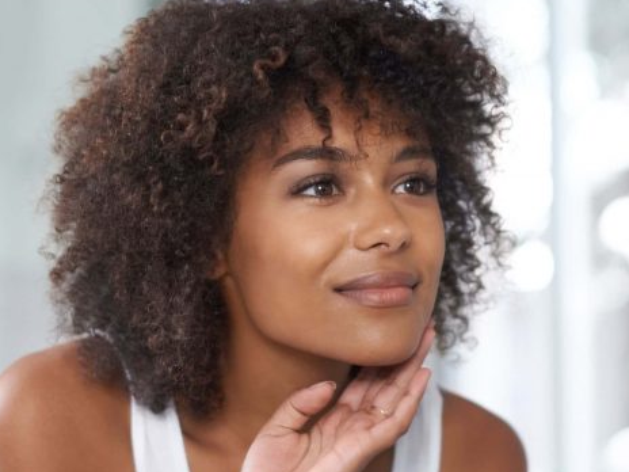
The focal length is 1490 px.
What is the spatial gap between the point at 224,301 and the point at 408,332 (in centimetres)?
14

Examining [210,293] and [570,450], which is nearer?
[210,293]

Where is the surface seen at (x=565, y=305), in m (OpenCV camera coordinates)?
(0.41, 0.11, 2.42)

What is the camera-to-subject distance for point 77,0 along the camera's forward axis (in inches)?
76.8

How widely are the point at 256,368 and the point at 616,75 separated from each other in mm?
2050

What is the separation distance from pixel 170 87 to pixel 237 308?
0.52 ft

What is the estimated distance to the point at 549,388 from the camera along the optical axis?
2417 millimetres

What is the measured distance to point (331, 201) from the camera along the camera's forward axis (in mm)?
950

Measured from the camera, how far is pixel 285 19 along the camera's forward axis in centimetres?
97

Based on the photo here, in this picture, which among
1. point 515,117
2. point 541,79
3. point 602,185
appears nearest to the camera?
point 515,117

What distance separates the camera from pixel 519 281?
240 centimetres

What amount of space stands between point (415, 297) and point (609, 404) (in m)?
2.25

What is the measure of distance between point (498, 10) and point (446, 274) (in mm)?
1293

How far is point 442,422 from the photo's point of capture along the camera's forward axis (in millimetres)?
1107

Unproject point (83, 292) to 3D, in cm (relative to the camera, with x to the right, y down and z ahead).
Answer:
(-16, 4, 106)

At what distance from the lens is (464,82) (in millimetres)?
1034

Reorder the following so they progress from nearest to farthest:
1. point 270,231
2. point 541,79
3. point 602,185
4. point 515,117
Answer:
point 270,231
point 515,117
point 541,79
point 602,185

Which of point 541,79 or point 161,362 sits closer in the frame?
point 161,362

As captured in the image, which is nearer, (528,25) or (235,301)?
(235,301)

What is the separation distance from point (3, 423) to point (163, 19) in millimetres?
296

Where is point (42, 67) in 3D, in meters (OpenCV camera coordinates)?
(-0.35, -0.22, 1.95)

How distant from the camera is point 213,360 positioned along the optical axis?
3.35ft

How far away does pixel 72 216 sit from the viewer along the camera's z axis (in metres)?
1.04
